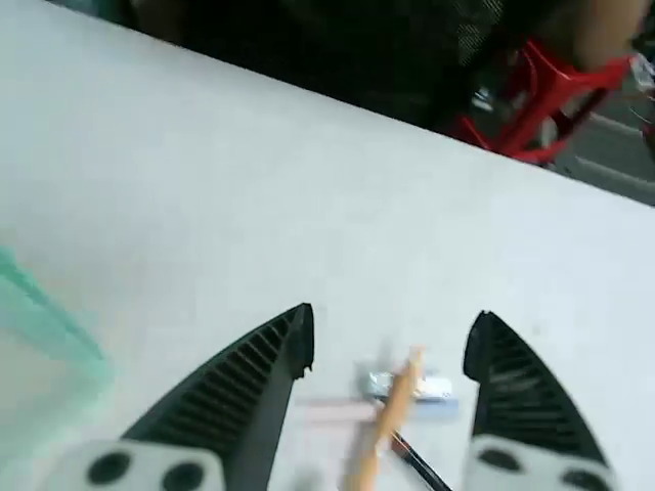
Is pixel (266, 235) in excess of 20 centimetres from the lens?
a. No
b. Yes
b. Yes
Is pixel (314, 110) in excess of 60 centimetres from the lens?
a. No
b. Yes
a. No
Is pixel (493, 415) in excess of 4 centimetres from the lens?
a. No
b. Yes
b. Yes
Is pixel (401, 257) in excess of 17 centimetres from the lens?
a. Yes
b. No
a. Yes
Is pixel (369, 415) in excess of 80 centimetres from the lens?
a. Yes
b. No
b. No
Is pixel (281, 337) in excess of 20 centimetres from the lens?
a. Yes
b. No
b. No
From the camera, how far is pixel (411, 427)?
a. 32.0 centimetres
b. 66.1 centimetres
a. 32.0 centimetres
